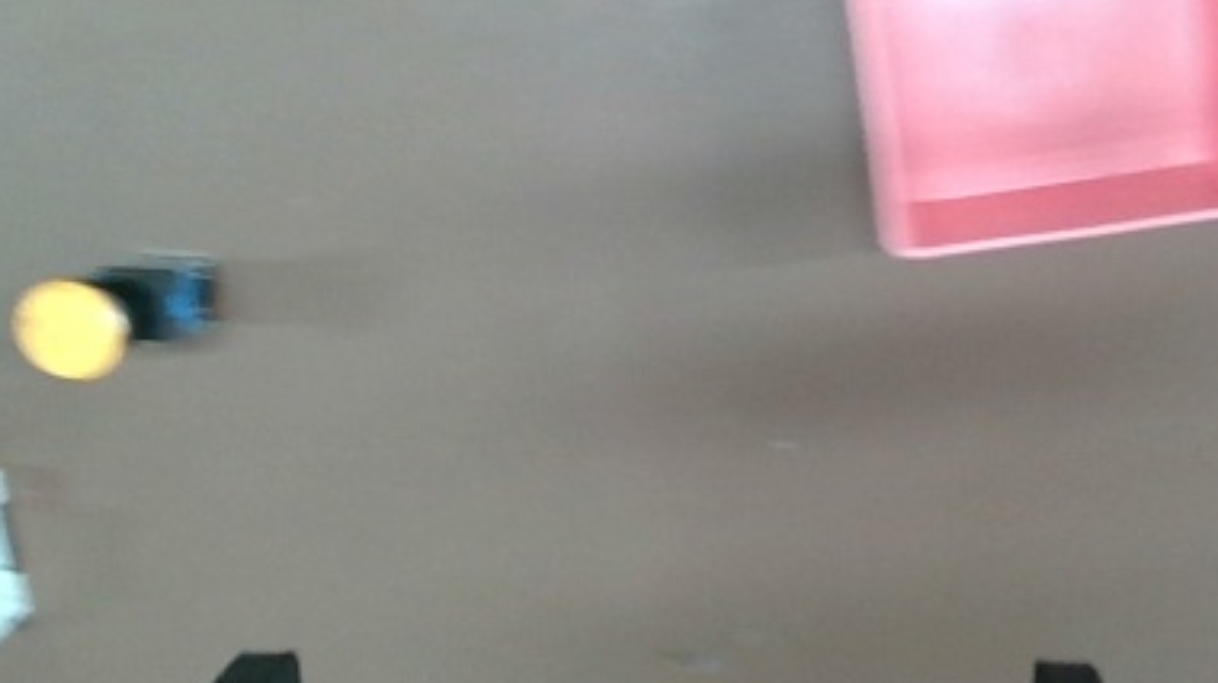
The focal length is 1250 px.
Test: the yellow button @ (72, 331) width greater than 7 cm? (Y/N) Answer: N
